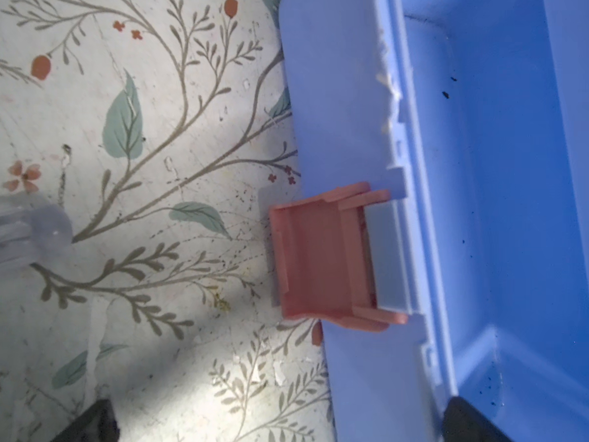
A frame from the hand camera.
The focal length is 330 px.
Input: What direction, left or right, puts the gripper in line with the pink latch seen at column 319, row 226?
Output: right
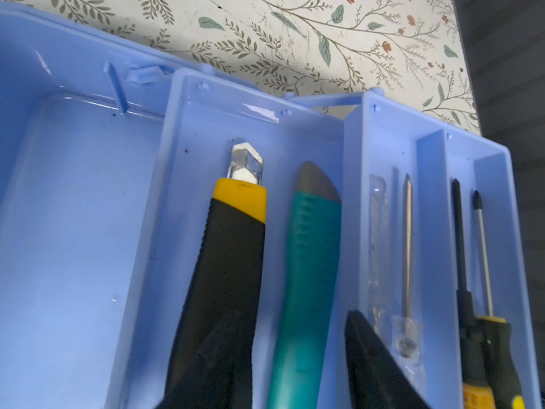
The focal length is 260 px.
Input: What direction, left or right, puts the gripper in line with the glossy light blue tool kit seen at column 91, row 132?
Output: left
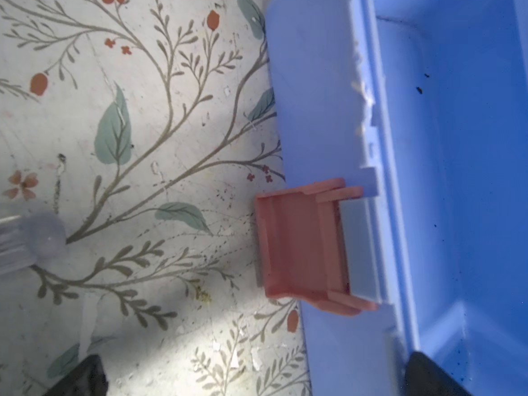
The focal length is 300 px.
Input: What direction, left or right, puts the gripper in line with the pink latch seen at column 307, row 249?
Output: right
